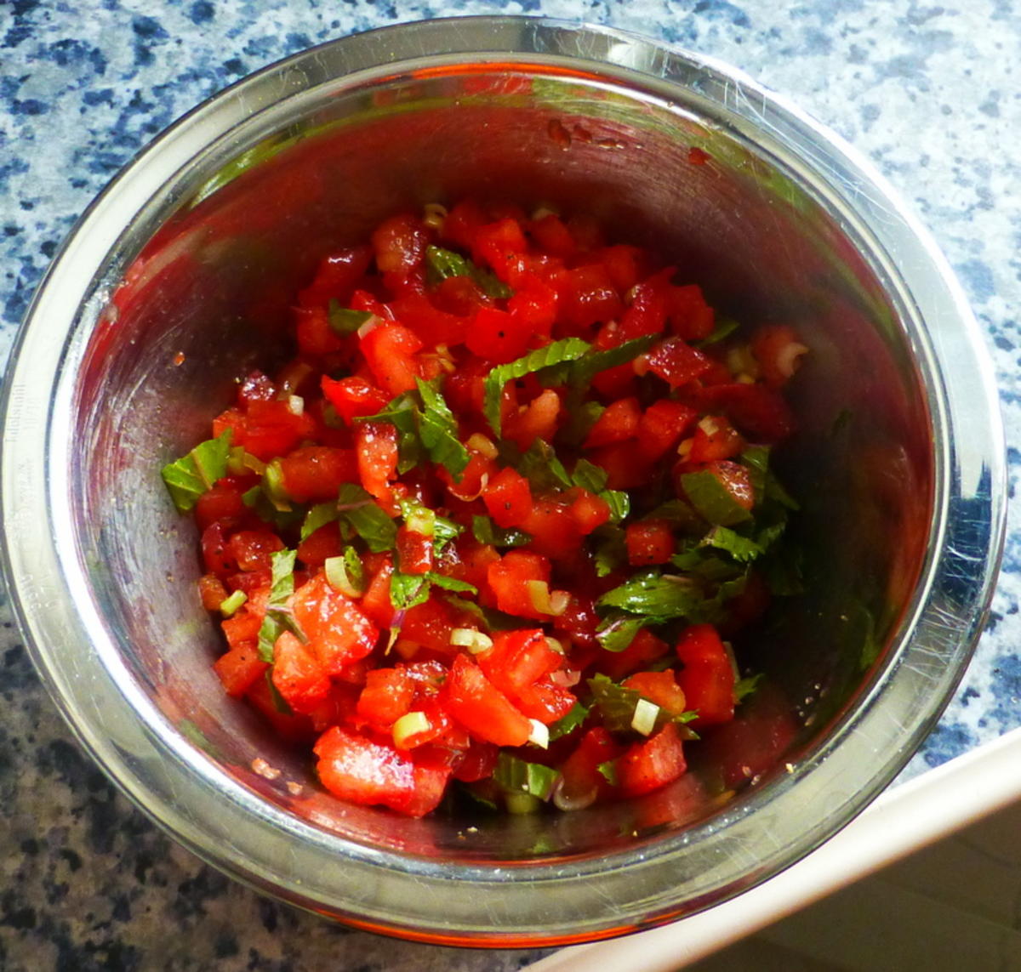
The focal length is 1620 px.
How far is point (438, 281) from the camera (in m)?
0.295
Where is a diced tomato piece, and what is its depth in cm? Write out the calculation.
Location: (378, 773)
Edge pixels: (313, 751), (442, 797)
Apparent span = √((442 - 313)² + (797 - 751)²) = 137 px
True span ≈ 2.2 cm
Distance = focal length × true span / apparent span = 1620 × 2.2 / 137 = 26.0 cm
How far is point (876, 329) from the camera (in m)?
0.266
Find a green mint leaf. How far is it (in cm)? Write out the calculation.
Location: (654, 596)
Edge pixels: (601, 596), (704, 596)
Apparent span = 704 - 601 = 103 px
True span ≈ 1.8 cm
Distance = focal length × true span / apparent span = 1620 × 1.8 / 103 = 28.3 cm
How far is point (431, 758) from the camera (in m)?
0.270
